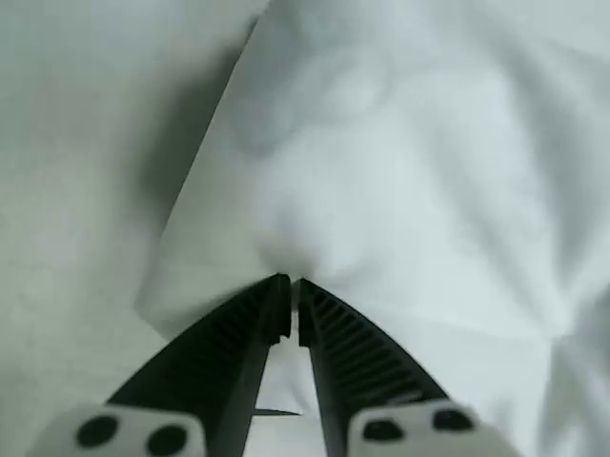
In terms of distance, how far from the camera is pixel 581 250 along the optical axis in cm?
21.0

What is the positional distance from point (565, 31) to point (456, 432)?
247mm

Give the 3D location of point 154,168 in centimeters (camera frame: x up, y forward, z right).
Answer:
(2.8, 19.9, -7.4)

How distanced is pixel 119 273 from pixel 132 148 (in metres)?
0.058

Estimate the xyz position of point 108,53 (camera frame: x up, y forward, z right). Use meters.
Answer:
(0.079, 0.194, -0.093)

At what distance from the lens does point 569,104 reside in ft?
0.678

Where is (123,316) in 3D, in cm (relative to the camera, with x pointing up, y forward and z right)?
(-4.0, 19.8, -8.8)

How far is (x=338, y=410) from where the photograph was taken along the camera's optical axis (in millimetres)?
79

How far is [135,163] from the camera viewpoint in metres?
0.197

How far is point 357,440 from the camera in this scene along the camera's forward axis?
0.229 feet

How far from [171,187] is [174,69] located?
0.054 m

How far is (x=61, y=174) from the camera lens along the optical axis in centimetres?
19.1

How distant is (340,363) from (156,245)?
13.6cm

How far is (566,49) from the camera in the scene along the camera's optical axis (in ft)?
0.752

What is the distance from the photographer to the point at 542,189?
0.207 metres

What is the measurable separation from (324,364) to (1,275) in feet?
0.555

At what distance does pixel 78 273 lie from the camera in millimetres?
194
